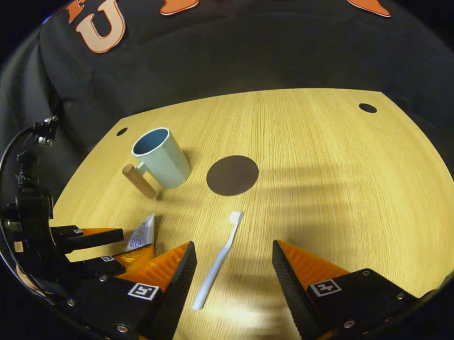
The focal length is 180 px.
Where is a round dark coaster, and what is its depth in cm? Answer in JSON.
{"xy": [232, 175], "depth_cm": 31.0}
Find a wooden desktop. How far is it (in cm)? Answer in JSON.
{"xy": [343, 185], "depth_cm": 24.1}
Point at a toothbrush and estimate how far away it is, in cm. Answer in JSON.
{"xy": [218, 262], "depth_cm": 20.6}
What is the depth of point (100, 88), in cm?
51.0
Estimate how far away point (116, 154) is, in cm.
47.7
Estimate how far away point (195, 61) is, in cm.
45.2
